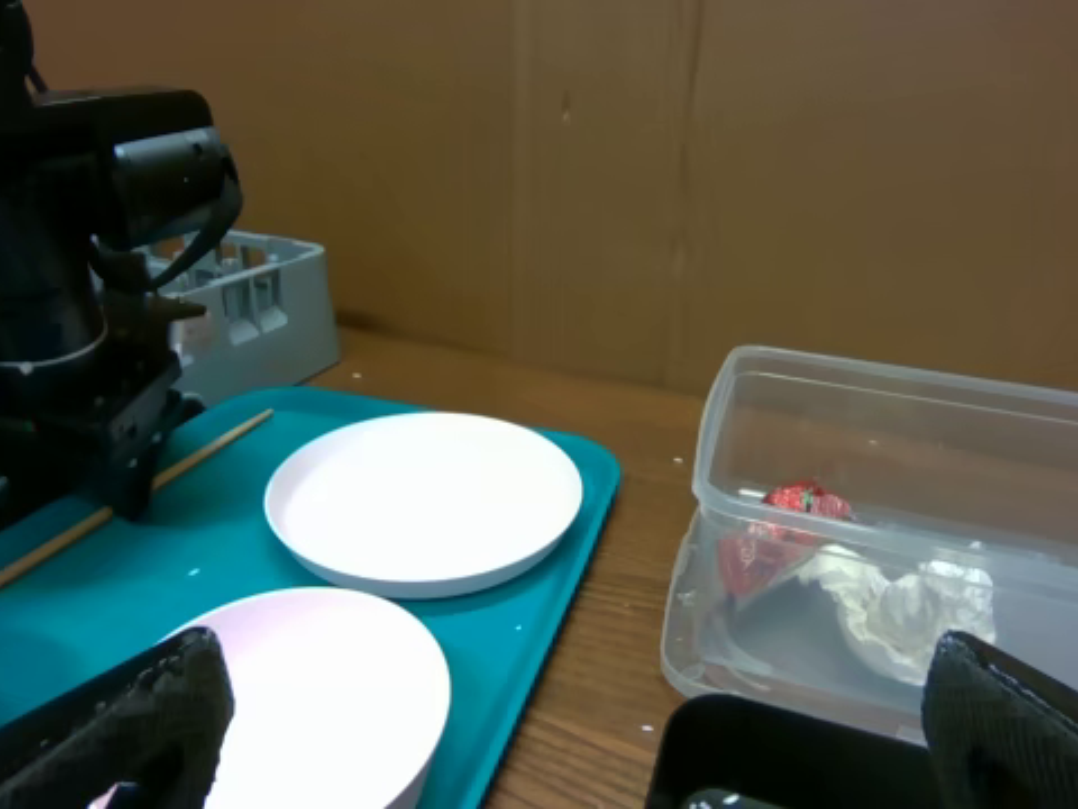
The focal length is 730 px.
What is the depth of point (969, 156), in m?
0.499
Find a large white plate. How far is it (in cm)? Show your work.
Location: (423, 504)
Edges: (266, 505), (580, 505)
Apparent size = 580 - 266 = 314 px
True size ≈ 18.0 cm
Depth = focal length * true size / apparent size = 730 * 18.0 / 314 = 41.8 cm
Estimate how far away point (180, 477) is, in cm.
46.6
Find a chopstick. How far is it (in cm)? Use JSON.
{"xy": [32, 560], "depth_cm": 38.5}
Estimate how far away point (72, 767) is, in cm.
6.7
